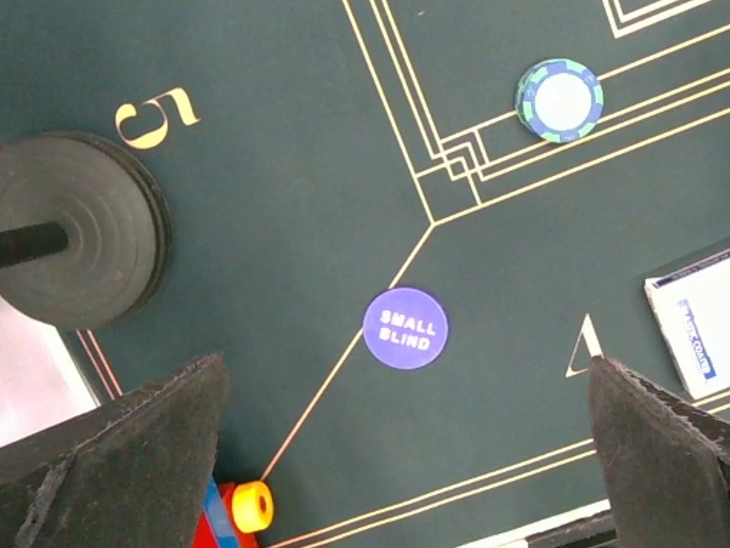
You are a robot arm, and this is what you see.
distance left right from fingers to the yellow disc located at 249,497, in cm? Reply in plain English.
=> Relative to the jaws, the side-to-side position of the yellow disc located at 249,497 is 10.1cm to the left.
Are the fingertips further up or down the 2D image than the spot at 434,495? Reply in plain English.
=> In the 2D image, the fingertips appear further up.
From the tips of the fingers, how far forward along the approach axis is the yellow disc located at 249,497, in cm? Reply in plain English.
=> The gripper's remaining advance to be level with the yellow disc located at 249,497 is 5.6cm.
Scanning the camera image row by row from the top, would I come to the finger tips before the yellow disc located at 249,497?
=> Yes.
